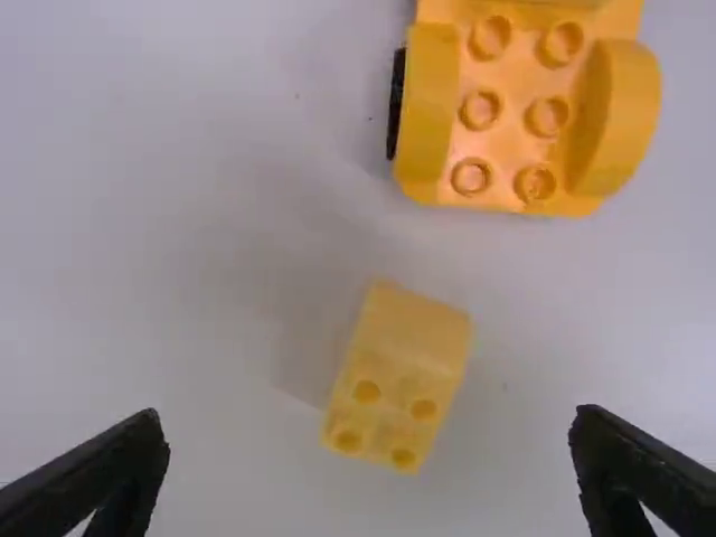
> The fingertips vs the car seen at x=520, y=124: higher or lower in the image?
lower
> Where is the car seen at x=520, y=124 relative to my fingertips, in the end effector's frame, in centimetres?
3.7 cm right, 5.9 cm up and 4.0 cm forward
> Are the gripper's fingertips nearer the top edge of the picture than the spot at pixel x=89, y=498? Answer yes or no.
yes
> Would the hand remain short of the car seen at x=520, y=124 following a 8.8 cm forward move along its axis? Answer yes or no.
no
